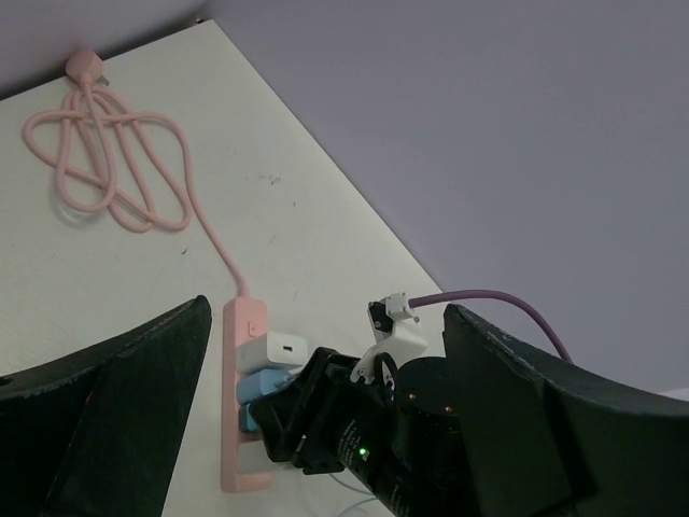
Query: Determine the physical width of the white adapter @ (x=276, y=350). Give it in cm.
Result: 3.5 centimetres
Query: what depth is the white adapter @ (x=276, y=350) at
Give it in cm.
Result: 42.2 centimetres
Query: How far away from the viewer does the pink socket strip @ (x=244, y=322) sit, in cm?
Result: 47.5 centimetres
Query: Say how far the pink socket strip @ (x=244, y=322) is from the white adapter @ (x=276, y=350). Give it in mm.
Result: 72 millimetres
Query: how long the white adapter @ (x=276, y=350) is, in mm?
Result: 74 millimetres
